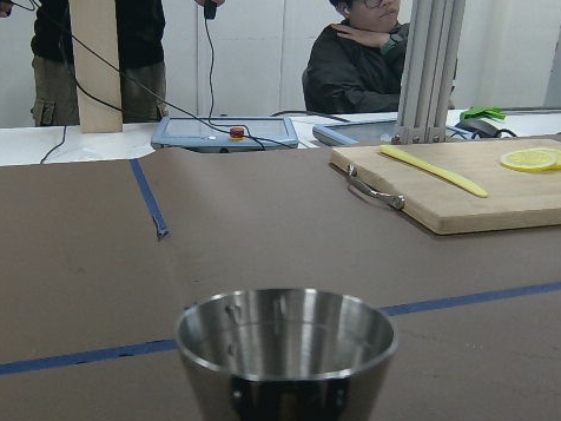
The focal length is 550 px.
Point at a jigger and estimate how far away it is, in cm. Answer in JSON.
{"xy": [307, 387], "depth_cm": 16.6}
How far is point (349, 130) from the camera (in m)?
1.190
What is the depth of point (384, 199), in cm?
54.1
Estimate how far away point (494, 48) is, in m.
2.593
